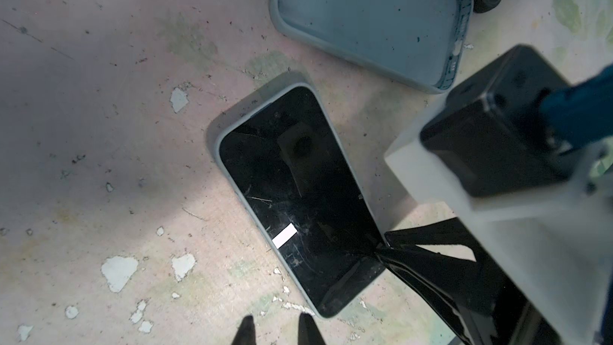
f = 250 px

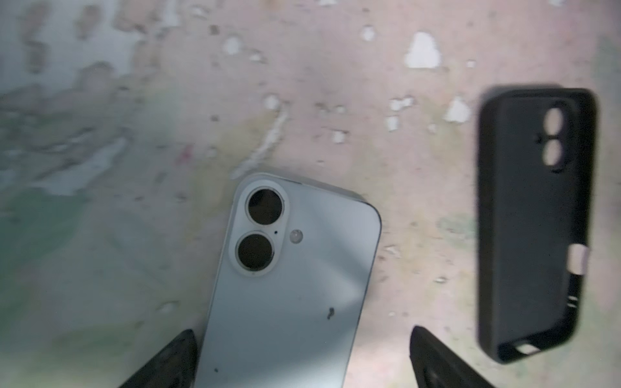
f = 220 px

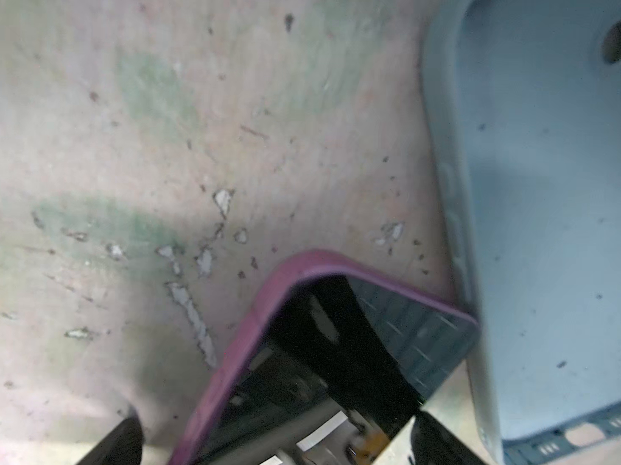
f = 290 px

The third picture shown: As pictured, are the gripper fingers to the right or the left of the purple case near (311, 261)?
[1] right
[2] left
[2] left
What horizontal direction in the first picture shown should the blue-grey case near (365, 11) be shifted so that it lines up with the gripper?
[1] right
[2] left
[2] left
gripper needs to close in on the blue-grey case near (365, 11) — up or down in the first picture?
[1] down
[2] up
[2] up
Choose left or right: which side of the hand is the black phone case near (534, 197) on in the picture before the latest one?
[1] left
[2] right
[2] right
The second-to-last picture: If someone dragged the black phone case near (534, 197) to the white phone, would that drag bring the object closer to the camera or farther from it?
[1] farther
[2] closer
[2] closer
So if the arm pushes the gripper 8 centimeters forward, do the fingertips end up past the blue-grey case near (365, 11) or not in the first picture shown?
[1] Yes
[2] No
[2] No
